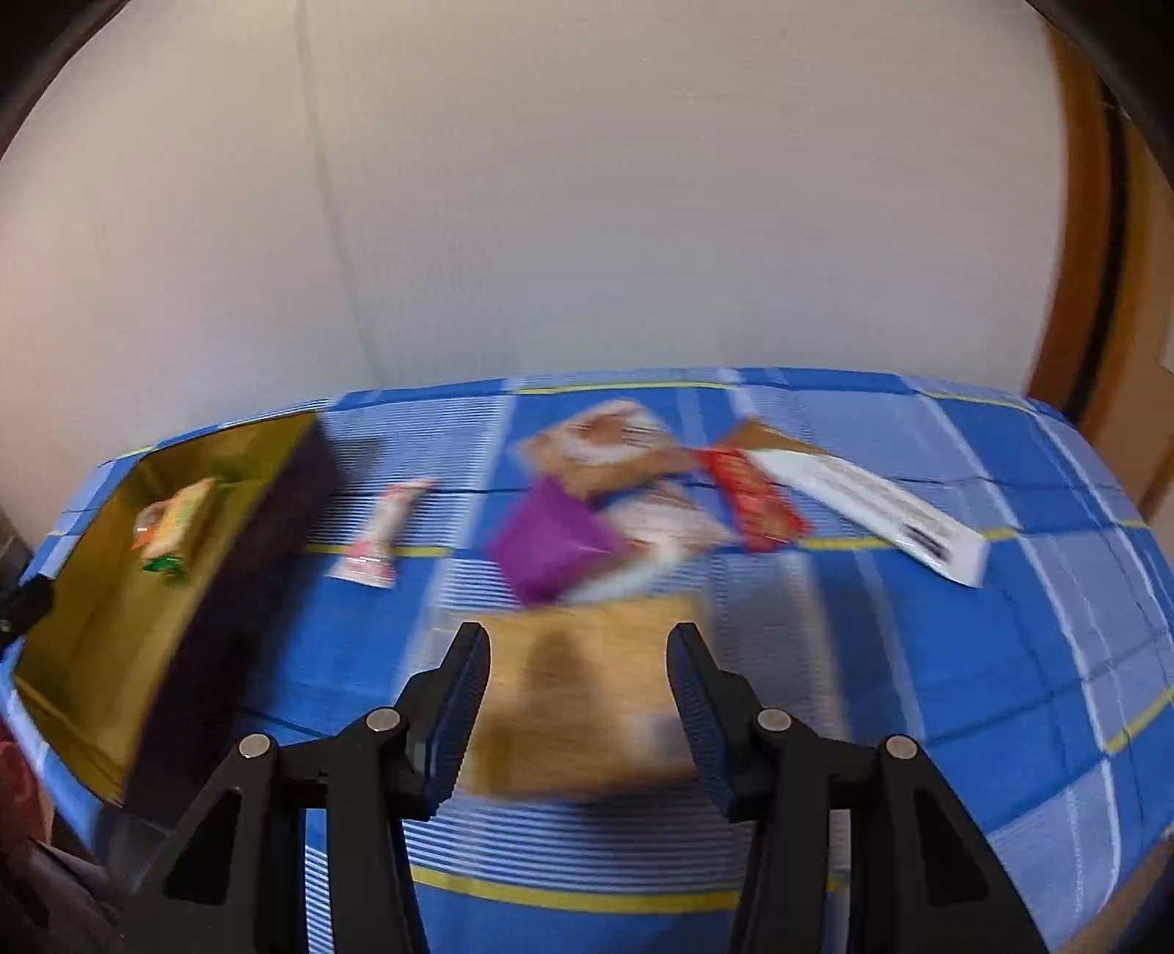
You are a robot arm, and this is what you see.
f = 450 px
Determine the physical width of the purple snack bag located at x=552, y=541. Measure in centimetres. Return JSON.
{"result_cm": 4.5}

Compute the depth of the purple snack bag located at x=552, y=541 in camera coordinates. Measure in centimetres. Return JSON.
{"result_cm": 16.9}

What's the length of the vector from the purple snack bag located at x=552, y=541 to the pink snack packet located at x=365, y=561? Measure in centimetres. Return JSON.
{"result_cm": 10.8}

